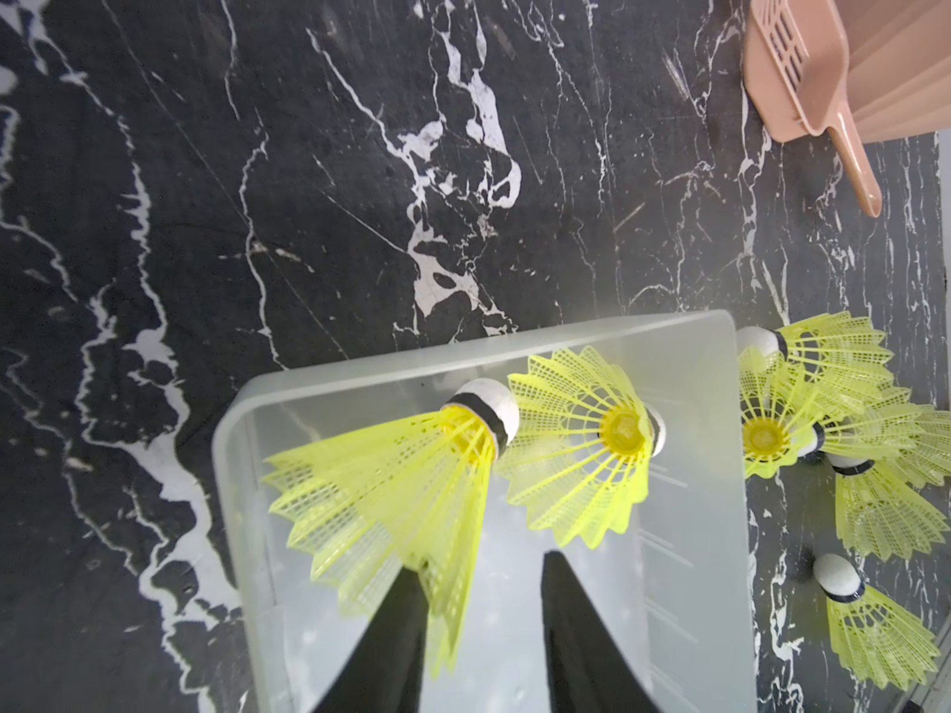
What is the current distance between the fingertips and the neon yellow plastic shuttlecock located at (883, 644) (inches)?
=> 14.6
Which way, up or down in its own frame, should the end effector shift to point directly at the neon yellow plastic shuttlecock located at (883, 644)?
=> down
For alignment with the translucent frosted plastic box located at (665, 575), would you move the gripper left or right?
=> right
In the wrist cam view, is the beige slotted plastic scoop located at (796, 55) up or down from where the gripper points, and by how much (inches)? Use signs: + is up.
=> 5.3
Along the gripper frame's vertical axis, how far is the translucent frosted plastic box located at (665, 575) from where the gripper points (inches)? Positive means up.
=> -3.9
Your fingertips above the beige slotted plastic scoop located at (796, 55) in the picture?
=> no
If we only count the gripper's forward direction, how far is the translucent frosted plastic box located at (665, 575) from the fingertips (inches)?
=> 2.7
